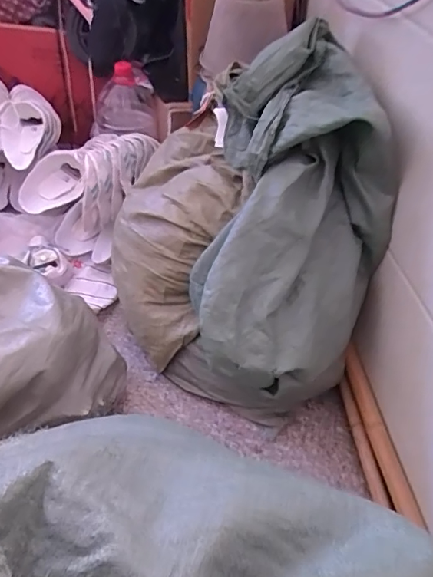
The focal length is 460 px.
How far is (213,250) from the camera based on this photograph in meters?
1.035

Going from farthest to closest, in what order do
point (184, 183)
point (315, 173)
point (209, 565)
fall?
point (184, 183)
point (315, 173)
point (209, 565)

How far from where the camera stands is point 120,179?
1.416 m

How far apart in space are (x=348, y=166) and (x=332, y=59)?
0.342m

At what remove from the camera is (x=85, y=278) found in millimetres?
1450

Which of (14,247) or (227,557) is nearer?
(227,557)

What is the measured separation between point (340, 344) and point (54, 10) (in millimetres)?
1400

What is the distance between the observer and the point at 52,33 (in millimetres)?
1551

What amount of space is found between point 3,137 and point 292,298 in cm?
111.3

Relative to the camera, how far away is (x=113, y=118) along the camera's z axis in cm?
173.6

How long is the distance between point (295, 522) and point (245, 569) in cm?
6.2

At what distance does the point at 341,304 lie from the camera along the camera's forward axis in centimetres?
101.7

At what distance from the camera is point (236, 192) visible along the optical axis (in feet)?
3.546

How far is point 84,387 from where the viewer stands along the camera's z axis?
1.021 metres

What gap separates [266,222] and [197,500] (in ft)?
2.057

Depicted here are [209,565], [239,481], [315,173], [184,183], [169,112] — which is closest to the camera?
[209,565]

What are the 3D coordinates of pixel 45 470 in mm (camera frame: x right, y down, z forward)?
(-165, 176, 448)

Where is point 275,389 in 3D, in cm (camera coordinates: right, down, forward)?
(13.4, 22.7, 104.3)

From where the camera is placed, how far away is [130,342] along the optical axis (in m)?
1.317

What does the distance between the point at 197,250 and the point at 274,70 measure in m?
0.468

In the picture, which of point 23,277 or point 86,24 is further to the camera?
point 86,24

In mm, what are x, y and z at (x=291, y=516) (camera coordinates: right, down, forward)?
(70, 214, 437)
